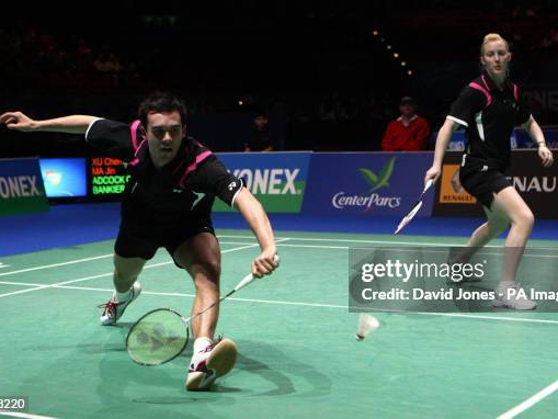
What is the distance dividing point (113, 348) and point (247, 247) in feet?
16.6

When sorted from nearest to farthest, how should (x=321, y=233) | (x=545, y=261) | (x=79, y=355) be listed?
(x=79, y=355) → (x=545, y=261) → (x=321, y=233)

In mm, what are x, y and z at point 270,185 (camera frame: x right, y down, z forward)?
(-136, -365, 14557)

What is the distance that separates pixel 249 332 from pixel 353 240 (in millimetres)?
5107

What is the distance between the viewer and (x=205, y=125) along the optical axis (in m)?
21.2

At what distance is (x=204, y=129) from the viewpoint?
2110 centimetres

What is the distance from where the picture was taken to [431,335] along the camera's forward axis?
6049 mm

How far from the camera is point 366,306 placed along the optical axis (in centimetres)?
717

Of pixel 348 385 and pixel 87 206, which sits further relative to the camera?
pixel 87 206

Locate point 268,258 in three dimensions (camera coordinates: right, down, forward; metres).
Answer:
(-0.05, 0.22, 4.23)

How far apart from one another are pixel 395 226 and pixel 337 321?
6.26m

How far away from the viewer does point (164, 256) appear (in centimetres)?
1005

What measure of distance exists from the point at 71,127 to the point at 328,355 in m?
1.99

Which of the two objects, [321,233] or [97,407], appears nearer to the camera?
[97,407]

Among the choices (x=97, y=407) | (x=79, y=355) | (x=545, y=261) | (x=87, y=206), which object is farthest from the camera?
(x=87, y=206)

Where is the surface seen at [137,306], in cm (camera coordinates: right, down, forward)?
(-109, 75, 727)

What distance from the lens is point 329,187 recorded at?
14.1 metres

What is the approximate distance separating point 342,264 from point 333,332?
3.15 m

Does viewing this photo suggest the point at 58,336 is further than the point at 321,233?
No

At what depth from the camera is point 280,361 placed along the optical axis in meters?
5.41

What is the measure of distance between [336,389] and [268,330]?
1592 millimetres

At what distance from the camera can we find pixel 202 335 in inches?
190

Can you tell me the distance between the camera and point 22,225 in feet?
45.1
